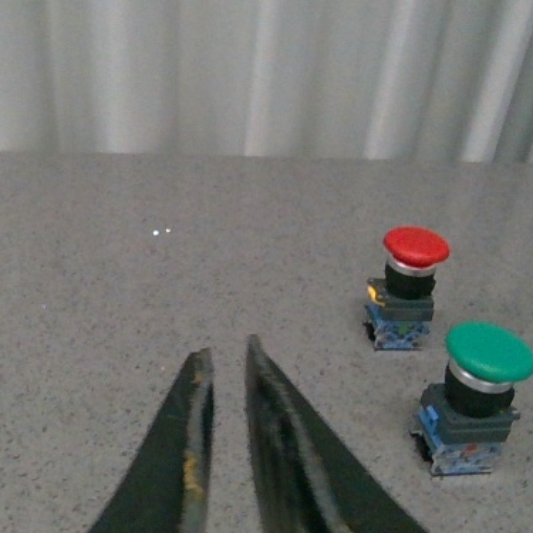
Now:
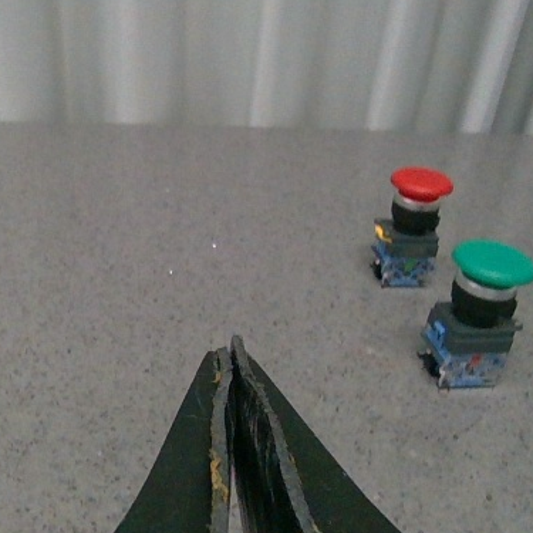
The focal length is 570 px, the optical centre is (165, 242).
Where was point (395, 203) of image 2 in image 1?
[389, 266]
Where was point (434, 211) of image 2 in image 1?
[429, 275]
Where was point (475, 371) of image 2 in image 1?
[470, 459]
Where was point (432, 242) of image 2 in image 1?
[428, 306]
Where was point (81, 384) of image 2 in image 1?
[55, 471]
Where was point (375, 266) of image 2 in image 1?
[369, 325]
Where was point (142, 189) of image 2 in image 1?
[131, 231]
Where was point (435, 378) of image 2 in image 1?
[428, 464]
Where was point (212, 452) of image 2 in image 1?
on the gripper
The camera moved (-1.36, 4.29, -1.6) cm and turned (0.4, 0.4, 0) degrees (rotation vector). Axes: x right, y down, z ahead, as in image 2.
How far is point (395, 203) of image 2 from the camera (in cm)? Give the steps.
Same point in image 1: (389, 266)
Lens distortion: small
Corrected for the turn = (389, 266) rotated by (-0.4, -0.4, 0) degrees = (384, 270)
Disparity in y = 270 − 203 = 67 px
Pixels from centre = 270 − 242 = 28 px
Depth = (focal length × move down − pixels from centre × move ahead) / disparity = (570 × 4.29 − 28 × (-1.6)) / 67 = (2445.3 − (-44.8)) / 67 = 2490.1 / 67 = 37.2 cm
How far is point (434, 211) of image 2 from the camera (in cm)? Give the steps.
Same point in image 1: (429, 275)
Lens distortion: small
Corrected for the turn = (429, 275) rotated by (-0.4, -0.4, 0) degrees = (424, 279)
Disparity in y = 279 − 211 = 68 px
Pixels from centre = 279 − 242 = 37 px
Depth = (focal length × move down − pixels from centre × move ahead) / disparity = (570 × 4.29 − 37 × (-1.6)) / 68 = (2445.3 − (-59.2)) / 68 = 2504.5 / 68 = 36.8 cm
